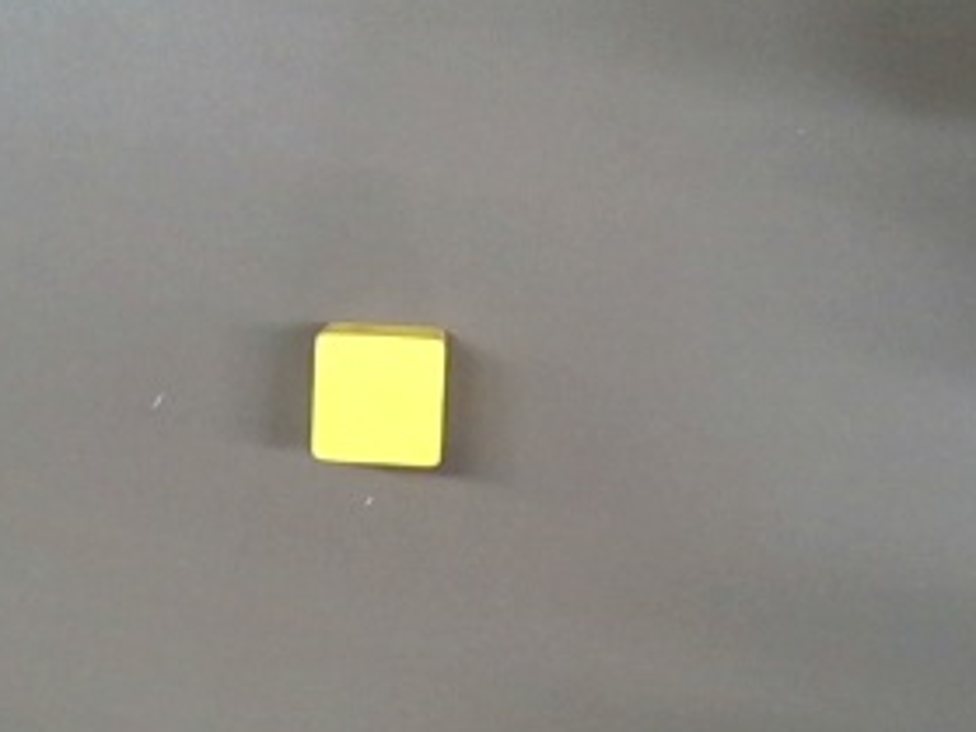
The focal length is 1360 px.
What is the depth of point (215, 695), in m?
0.588
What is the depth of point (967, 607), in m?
0.559
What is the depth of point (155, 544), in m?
0.584
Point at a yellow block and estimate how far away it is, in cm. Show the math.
Location: (383, 376)
Edges: (375, 462), (382, 326)
Apparent size = sqrt((382 - 375)^2 + (462 - 326)^2) = 136 px
True size: about 5.3 cm
Distance = focal length * true size / apparent size = 1360 * 5.3 / 136 = 53.0 cm
